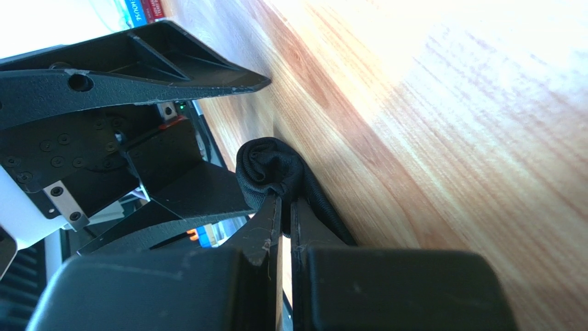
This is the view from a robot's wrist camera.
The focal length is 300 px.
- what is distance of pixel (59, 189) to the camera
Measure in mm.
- 164 millimetres
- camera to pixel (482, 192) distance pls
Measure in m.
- 0.059 metres
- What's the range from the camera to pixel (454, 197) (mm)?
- 66 millimetres
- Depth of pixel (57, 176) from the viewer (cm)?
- 15.5 centimetres
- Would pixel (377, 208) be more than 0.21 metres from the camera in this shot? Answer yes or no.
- No
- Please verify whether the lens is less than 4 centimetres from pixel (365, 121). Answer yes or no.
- No
